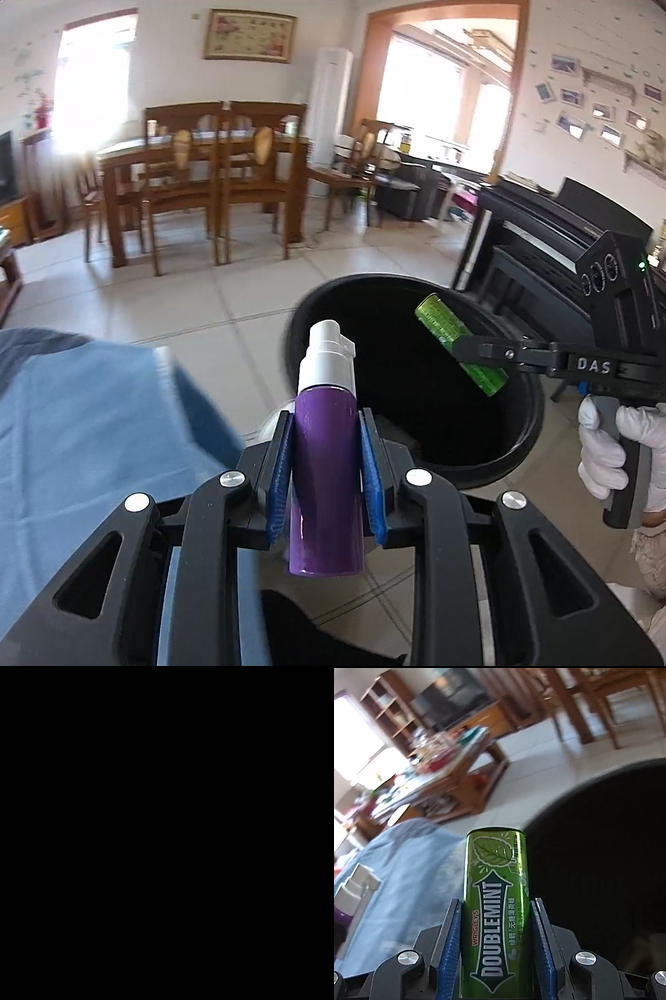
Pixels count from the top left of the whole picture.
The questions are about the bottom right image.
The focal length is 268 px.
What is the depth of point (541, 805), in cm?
170.4
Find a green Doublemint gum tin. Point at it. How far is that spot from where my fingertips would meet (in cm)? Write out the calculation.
Where the fingertips would meet: at (494, 919), depth ≈ 12.9 cm
Green Doublemint gum tin: at (497, 923), depth ≈ 11.1 cm
Forward = object depth − fingertip depth = 11.1 − 12.9 = -1.8 cm
Right of the fingertips ≈ 0.1 cm
Down from the fingertips ≈ -0.3 cm
Total distance = √(forward² + right² + down²) = √((-1.8)² + 0.1² + (-0.3)²) = 1.8 cm
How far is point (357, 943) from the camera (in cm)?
34.1
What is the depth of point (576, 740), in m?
2.090
